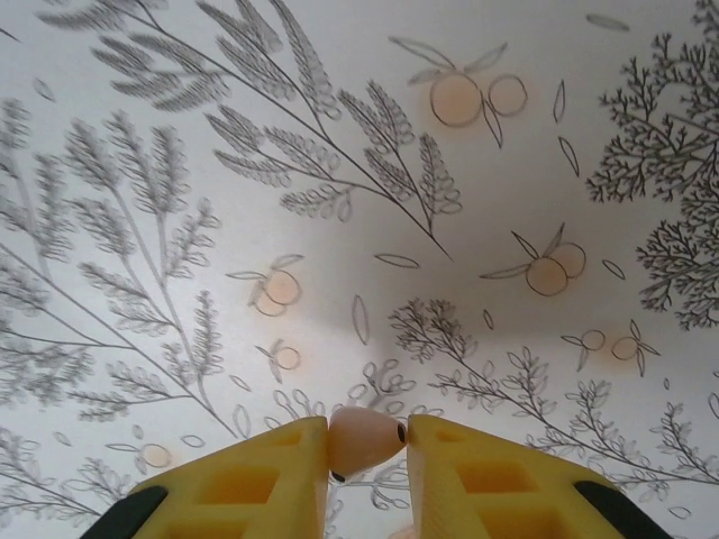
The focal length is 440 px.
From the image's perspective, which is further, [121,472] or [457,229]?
[121,472]

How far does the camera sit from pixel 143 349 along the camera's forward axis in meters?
0.119

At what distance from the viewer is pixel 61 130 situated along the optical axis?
10.0 centimetres

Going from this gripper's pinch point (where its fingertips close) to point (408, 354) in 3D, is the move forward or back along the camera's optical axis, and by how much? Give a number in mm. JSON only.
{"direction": "forward", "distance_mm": 23}

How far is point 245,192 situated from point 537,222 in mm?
69

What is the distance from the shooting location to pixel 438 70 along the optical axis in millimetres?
93

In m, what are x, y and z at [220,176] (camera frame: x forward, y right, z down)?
(0.102, -0.033, -0.022)

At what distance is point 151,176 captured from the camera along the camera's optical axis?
103 millimetres

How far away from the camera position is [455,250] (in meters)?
0.107

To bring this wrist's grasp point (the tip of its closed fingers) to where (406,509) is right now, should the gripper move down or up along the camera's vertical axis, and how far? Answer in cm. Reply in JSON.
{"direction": "down", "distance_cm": 3.9}

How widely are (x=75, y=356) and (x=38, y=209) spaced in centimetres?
4.1

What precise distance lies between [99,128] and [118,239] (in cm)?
2.6

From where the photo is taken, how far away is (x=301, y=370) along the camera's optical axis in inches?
4.70

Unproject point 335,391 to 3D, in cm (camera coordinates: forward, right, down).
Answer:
(12.1, -0.8, 3.4)

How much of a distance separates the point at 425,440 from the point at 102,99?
9.9 cm

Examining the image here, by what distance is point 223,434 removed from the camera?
0.128 metres

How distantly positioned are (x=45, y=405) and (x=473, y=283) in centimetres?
12.7

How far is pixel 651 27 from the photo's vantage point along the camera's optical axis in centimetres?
8.9

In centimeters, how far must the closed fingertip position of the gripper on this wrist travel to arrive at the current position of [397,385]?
2.8

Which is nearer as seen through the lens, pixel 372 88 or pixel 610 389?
pixel 372 88

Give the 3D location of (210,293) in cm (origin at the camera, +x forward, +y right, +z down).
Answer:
(11.2, -3.9, 0.6)

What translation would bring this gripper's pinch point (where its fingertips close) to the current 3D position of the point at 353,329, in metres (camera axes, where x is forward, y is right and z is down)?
(0.021, -0.004, -0.020)

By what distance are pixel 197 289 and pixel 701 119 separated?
0.124 meters

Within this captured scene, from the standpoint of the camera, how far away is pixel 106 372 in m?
0.122
